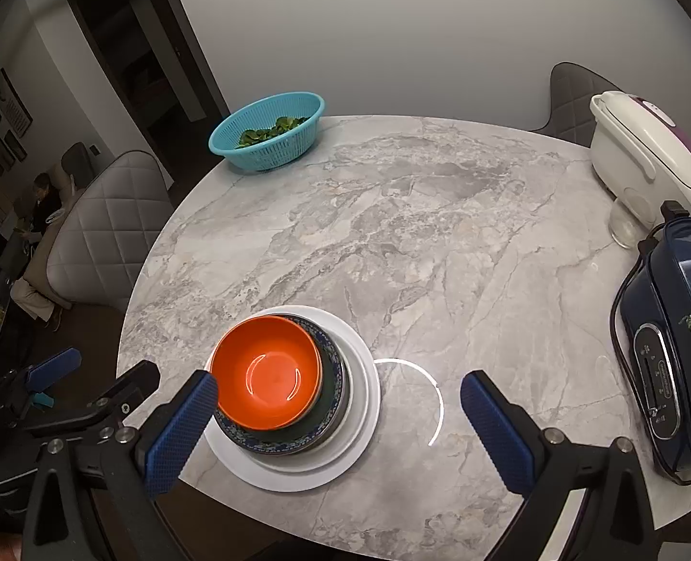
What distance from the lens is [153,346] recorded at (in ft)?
1.272

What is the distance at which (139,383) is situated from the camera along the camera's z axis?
0.386 feet

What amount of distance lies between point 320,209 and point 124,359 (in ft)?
1.392

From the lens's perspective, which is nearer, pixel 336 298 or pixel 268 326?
pixel 268 326

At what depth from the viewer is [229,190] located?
55.5 centimetres

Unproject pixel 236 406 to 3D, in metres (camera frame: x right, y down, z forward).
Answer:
(-0.104, 0.121, 0.251)

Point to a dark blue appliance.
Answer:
(665, 358)

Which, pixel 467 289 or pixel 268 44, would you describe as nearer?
pixel 467 289

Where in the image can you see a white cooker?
(646, 157)

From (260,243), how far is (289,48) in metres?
0.847

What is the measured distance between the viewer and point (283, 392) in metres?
0.271

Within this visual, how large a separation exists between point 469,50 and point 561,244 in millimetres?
762

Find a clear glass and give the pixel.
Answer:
[623,224]

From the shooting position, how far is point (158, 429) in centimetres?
6.8

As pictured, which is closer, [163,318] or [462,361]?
[462,361]

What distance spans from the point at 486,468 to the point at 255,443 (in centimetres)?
23.8

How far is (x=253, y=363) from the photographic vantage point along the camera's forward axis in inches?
11.39

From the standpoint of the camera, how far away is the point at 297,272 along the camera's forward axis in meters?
0.410

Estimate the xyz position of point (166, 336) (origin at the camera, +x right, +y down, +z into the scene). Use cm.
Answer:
(-27.9, 8.6, 39.3)

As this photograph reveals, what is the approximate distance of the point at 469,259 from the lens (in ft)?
1.222
